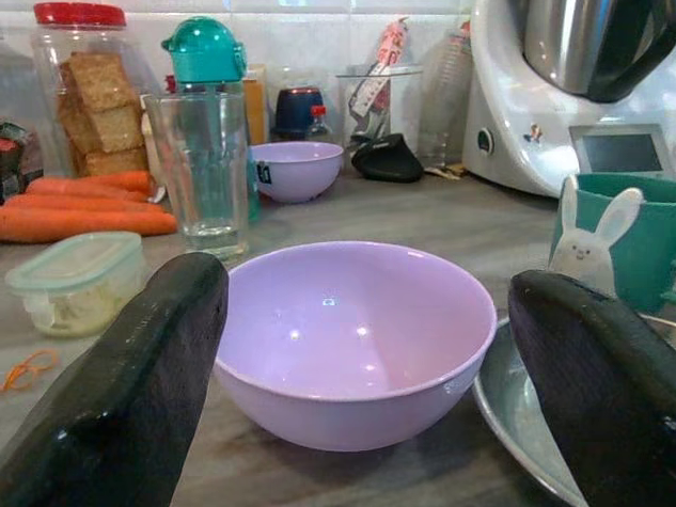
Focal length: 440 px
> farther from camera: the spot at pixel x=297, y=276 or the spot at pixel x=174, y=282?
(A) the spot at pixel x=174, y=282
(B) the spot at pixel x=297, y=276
B
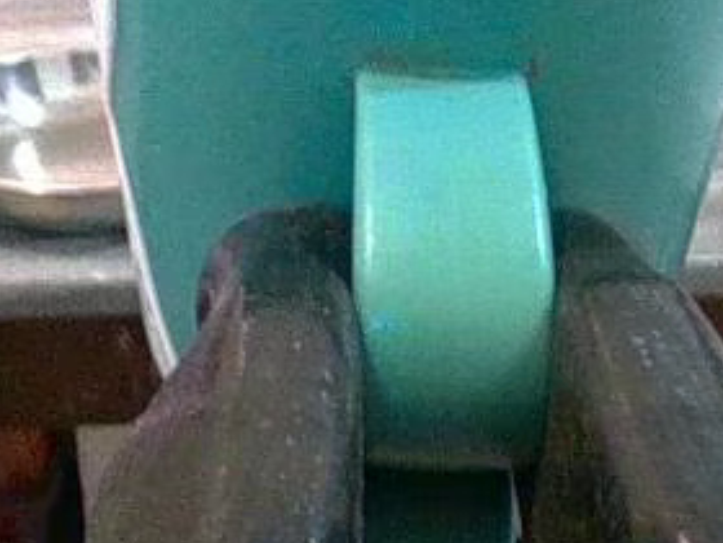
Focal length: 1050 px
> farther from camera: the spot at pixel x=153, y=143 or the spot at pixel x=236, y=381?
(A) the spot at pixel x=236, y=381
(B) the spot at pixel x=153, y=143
B
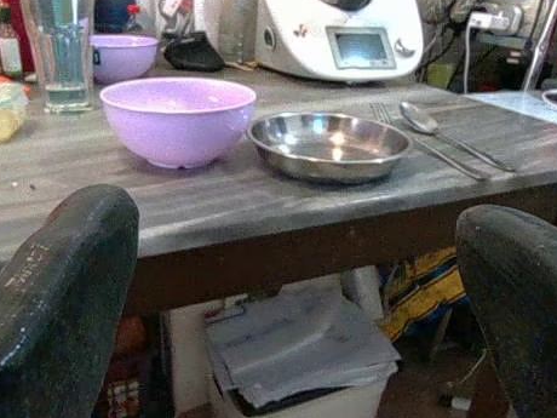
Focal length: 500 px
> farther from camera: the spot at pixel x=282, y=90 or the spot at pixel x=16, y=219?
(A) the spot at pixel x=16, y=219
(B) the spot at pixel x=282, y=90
B
